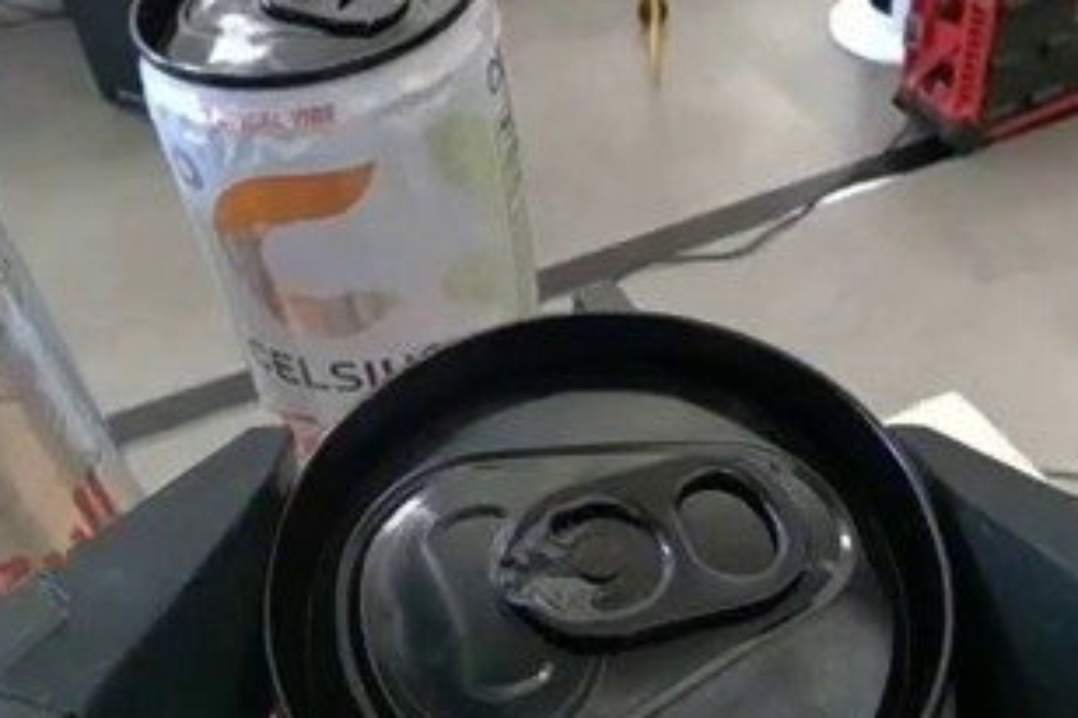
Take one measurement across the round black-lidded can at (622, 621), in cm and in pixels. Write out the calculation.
Actual size ~ 5.3 cm
Edge pixels: (267, 621), (950, 621)
Apparent size = 950 - 267 = 683 px
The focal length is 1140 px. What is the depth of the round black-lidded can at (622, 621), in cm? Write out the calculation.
Distance from the camera = focal length * actual size / apparent size = 1140 * 5.3 / 683 = 8.8 cm
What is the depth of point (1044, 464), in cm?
144.1
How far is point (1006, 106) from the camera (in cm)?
185.7
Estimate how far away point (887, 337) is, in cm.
162.9
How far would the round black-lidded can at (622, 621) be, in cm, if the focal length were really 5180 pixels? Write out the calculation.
Distance from the camera = focal length * actual size / apparent size = 5180 * 5.3 / 683 = 40.2 cm
